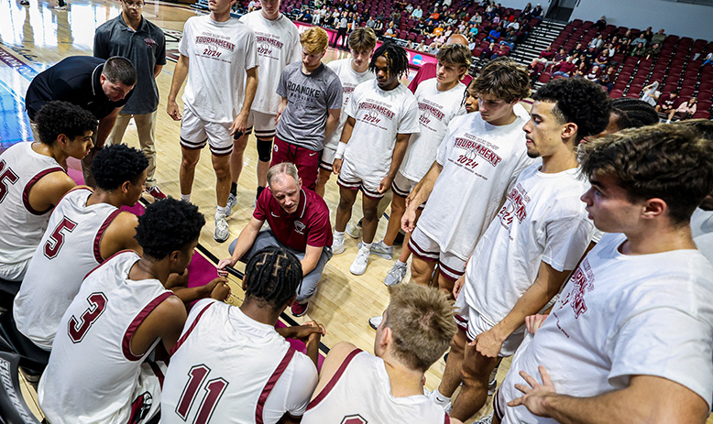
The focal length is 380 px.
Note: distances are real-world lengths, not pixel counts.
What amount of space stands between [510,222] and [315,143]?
204 centimetres

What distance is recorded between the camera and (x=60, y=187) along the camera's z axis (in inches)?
79.6

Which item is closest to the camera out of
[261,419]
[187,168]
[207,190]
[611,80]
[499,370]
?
[261,419]

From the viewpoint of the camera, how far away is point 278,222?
277cm

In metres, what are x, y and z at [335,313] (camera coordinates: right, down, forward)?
(-0.17, 0.80, 2.99)

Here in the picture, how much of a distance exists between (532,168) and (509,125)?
396 mm

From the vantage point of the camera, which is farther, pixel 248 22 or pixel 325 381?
pixel 248 22

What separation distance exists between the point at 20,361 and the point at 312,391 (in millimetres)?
1221

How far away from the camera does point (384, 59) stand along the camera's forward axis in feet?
10.1

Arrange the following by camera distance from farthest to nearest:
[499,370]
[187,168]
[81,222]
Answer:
[187,168] > [499,370] > [81,222]

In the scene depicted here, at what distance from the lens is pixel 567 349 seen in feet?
4.08

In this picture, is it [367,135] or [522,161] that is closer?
[522,161]

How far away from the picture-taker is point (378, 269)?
364cm

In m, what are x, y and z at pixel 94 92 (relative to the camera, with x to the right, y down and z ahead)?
(-2.02, -0.93, 2.88)

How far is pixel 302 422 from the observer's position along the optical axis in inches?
48.9

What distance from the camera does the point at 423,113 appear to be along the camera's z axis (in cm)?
333

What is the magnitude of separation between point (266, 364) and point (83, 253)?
3.54ft

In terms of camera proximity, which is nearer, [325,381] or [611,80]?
[325,381]

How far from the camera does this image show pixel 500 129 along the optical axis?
223 centimetres

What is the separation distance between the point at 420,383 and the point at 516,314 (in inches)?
30.6

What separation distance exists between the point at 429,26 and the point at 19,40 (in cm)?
1452

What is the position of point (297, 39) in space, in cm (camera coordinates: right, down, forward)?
(-60, -174, 379)

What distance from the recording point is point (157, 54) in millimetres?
3719
